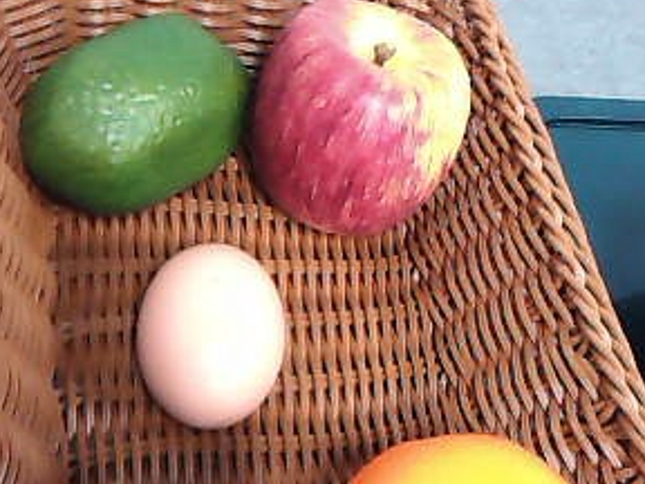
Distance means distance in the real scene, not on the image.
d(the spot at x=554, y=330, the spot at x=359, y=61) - 10.3 centimeters
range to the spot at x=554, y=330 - 31.9 centimeters
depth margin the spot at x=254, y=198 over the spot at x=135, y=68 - 5.6 centimeters
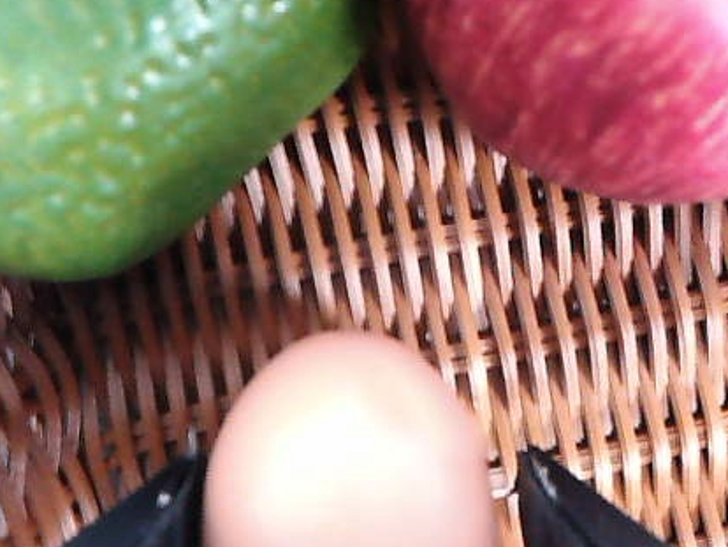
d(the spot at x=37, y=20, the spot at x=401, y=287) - 7.5 centimeters
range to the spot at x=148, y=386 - 13.7 centimeters
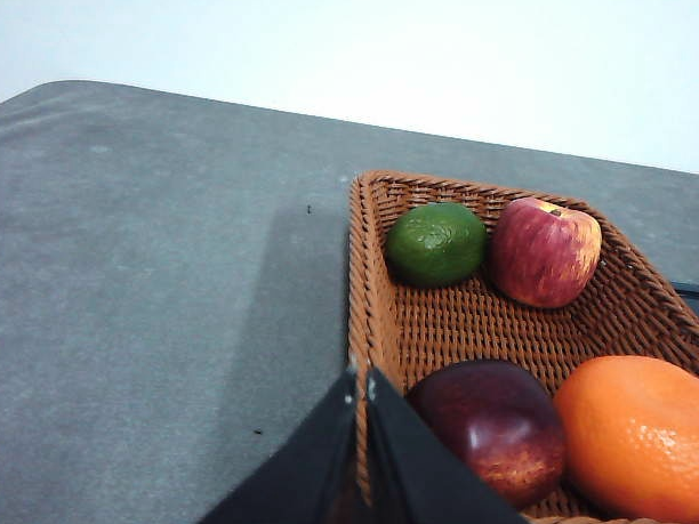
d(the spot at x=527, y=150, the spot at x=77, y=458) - 67.3 centimeters
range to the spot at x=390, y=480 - 8.3 centimeters
